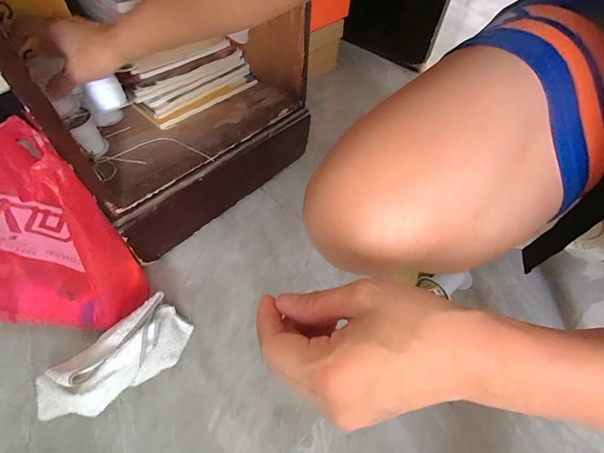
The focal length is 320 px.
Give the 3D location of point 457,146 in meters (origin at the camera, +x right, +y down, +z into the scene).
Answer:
(0.101, -0.052, 0.208)

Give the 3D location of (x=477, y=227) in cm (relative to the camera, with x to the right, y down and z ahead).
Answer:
(12.2, 0.1, 22.2)

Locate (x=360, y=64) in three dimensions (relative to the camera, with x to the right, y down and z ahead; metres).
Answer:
(0.168, -0.469, 0.929)

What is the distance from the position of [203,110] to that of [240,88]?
0.297ft

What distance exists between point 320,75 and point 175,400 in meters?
0.85

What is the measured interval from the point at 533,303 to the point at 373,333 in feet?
1.63

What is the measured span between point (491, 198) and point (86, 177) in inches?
15.85

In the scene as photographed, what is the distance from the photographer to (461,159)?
0.21m

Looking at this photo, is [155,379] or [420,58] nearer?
[155,379]

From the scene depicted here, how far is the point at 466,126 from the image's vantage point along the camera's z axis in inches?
8.29

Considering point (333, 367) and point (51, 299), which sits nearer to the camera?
point (333, 367)

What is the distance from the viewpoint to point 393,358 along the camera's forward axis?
145 millimetres

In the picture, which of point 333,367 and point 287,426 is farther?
point 287,426

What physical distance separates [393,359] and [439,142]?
137 millimetres

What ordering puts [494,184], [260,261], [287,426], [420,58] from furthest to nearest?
1. [420,58]
2. [260,261]
3. [287,426]
4. [494,184]

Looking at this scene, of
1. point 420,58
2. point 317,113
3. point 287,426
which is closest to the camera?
point 287,426

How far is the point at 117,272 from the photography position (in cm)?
43.8

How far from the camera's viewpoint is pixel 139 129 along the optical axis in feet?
1.70

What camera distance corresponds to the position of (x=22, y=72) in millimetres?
266

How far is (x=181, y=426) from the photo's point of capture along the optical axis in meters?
0.40

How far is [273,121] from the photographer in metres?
0.56

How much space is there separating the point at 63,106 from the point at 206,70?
230 millimetres

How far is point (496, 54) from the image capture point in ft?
0.76
